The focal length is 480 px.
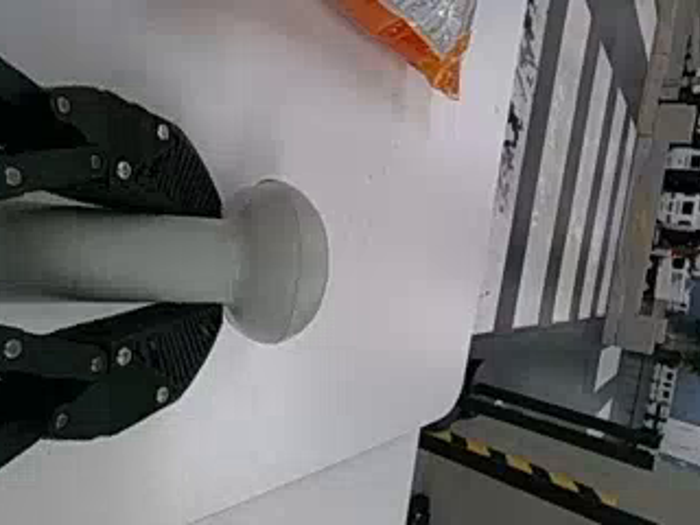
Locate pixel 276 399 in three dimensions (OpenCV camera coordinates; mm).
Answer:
(-46, 87, 305)

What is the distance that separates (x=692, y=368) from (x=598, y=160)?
35.630 ft

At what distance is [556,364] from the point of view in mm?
4054

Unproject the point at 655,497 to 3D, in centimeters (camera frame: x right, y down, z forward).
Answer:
(130.1, 100.5, 195.1)

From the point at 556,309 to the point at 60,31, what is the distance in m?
4.037

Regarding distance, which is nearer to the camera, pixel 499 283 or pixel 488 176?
pixel 488 176

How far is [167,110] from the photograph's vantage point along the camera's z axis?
0.215 metres

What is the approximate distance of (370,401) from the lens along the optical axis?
38.6 cm

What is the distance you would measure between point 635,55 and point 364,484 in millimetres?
5702

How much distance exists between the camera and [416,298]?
1.356 ft

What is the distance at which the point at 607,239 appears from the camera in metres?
5.007

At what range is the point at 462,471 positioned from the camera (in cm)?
216.5

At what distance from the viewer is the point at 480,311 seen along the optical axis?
250.0 centimetres

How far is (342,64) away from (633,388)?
11.925m

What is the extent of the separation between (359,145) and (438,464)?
221.8cm

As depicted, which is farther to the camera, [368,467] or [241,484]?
[368,467]

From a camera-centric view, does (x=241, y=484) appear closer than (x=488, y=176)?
Yes

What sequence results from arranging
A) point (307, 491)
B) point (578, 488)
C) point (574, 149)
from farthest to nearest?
point (574, 149), point (578, 488), point (307, 491)

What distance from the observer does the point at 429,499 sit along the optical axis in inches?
87.79

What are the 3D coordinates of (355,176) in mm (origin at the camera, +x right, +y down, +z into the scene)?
(4, -59, 324)

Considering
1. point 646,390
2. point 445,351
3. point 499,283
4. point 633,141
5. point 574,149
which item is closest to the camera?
point 445,351

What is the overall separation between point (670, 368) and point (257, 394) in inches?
587.59

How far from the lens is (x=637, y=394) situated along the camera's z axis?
11.193 metres
